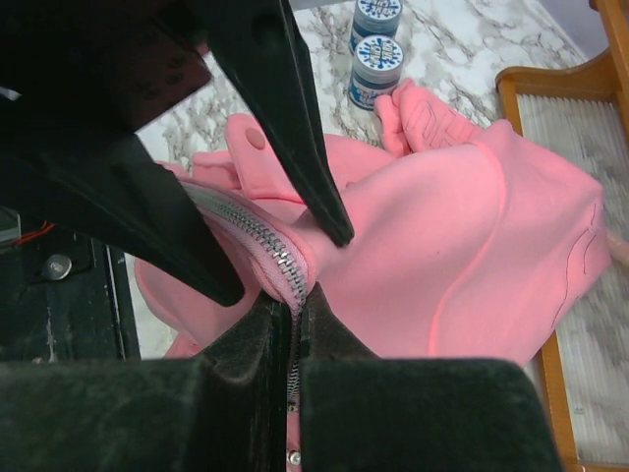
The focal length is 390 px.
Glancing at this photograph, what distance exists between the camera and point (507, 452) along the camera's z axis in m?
0.028

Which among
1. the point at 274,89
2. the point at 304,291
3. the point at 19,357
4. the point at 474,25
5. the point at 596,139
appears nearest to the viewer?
the point at 274,89

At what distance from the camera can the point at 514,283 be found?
0.349 meters

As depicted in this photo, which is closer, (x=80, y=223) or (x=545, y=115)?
(x=80, y=223)

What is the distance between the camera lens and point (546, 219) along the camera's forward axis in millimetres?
349

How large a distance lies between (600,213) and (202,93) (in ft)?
1.640

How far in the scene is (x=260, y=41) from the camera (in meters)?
0.089

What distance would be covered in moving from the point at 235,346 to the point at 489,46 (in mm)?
668

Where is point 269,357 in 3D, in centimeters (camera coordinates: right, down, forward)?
(-0.9, 2.3, 7.6)

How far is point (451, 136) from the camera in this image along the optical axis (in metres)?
0.481

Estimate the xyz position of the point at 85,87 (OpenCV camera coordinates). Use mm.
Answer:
(-68, -44, 111)

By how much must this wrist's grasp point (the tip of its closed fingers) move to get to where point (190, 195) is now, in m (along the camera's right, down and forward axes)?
(-0.044, -0.037, 0.002)

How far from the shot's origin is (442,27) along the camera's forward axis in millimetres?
605

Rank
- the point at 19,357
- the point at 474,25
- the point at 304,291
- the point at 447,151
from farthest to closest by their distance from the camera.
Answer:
the point at 474,25 > the point at 19,357 > the point at 447,151 > the point at 304,291

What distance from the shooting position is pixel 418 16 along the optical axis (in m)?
0.611

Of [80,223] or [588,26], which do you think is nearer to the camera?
[80,223]

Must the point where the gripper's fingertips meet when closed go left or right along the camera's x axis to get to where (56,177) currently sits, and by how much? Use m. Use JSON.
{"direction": "left", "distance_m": 0.059}

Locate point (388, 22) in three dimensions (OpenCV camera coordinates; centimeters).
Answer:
(9.5, -28.9, 50.9)

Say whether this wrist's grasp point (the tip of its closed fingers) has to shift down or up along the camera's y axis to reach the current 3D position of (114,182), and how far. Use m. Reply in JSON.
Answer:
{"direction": "up", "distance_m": 0.036}

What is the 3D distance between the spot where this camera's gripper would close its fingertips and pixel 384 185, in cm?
11.4

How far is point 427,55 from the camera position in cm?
57.9

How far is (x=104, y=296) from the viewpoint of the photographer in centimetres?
42.0

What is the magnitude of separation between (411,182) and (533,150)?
8.35 inches

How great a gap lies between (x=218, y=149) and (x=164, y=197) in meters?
0.384

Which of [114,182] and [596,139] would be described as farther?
[596,139]

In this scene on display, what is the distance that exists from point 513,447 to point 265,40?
91 mm

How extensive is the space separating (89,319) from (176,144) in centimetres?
23.5
